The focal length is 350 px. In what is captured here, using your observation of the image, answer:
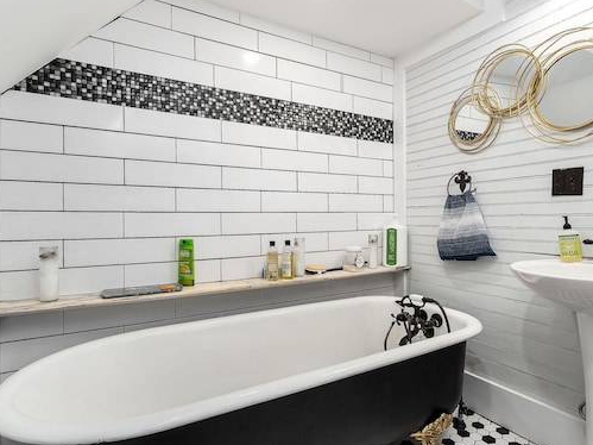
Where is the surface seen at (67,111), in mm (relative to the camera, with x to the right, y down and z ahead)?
(-1057, -514, 1752)

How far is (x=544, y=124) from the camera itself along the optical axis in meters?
1.70

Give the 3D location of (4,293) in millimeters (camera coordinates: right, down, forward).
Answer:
(-1254, 308, 1637)

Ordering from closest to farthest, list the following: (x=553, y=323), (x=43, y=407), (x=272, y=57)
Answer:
(x=43, y=407) < (x=553, y=323) < (x=272, y=57)

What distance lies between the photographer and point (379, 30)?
2302 mm

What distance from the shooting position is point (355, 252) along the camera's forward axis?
240cm

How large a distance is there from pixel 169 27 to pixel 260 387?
72.5 inches

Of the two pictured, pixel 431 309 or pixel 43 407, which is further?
pixel 431 309

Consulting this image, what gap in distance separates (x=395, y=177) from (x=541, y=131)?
1073mm

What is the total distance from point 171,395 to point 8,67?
1524 millimetres

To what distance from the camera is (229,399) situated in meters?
1.05

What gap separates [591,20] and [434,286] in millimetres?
1636

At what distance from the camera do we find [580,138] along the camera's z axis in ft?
5.13

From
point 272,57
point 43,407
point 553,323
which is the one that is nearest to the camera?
point 43,407

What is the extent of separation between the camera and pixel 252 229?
2160 millimetres

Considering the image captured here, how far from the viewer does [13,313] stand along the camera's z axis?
1510 millimetres

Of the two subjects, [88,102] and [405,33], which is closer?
[88,102]

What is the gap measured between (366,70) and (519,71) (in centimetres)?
106

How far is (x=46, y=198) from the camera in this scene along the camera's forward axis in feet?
5.62

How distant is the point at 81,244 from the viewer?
177 centimetres

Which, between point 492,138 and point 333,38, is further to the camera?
point 333,38

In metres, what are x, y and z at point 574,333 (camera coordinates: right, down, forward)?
(1.34, 0.54, 1.59)

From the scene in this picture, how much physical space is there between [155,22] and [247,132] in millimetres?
707
